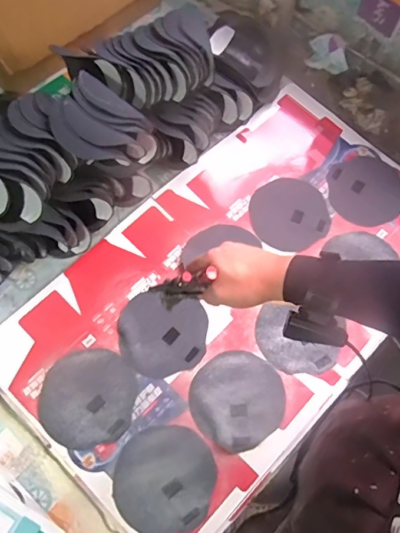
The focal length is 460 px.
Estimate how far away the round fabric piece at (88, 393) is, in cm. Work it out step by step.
Opposite edges: (87, 348), (87, 449)
True size ~ 15.6 cm
Size in the image = 449 - 348 = 101 px
Depth = focal length * true size / size in the image = 460 * 15.6 / 101 = 71.0 cm
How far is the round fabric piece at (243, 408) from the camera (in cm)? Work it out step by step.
Opposite edges: (237, 350), (237, 454)
True size ~ 16.1 cm
Size in the image = 454 - 350 = 104 px
Depth = focal length * true size / size in the image = 460 * 16.1 / 104 = 71.2 cm
